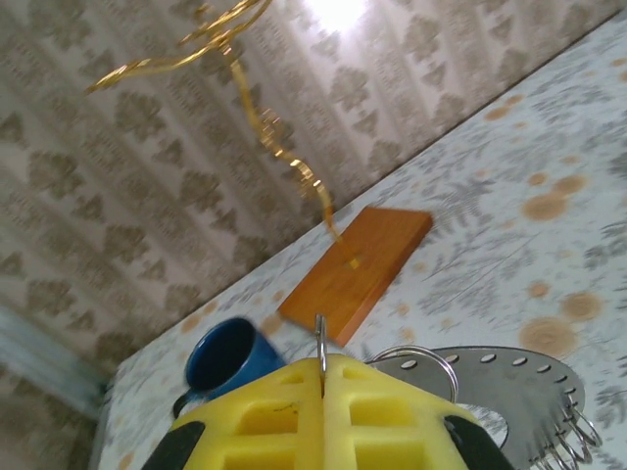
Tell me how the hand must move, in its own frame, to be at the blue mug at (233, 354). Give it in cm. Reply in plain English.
The gripper should go 9.7 cm to the left, 23.7 cm down and 25.8 cm forward.
